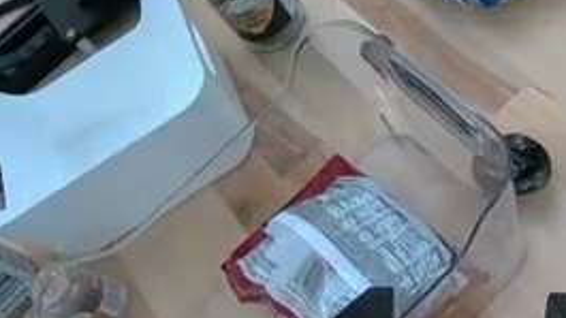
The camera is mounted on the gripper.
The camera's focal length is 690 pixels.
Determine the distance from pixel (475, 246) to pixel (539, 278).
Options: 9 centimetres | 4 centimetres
4 centimetres
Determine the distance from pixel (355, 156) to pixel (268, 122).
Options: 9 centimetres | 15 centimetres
9 centimetres
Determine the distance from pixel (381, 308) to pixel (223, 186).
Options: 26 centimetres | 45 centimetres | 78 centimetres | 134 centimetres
45 centimetres
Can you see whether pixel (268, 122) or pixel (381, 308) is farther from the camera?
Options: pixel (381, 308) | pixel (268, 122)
pixel (268, 122)
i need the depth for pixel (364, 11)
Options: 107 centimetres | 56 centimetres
56 centimetres
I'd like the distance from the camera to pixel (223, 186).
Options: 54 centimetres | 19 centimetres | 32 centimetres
54 centimetres
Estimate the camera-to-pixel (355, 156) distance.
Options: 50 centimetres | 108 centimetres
50 centimetres
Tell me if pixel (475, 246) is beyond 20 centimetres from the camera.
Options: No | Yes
Yes
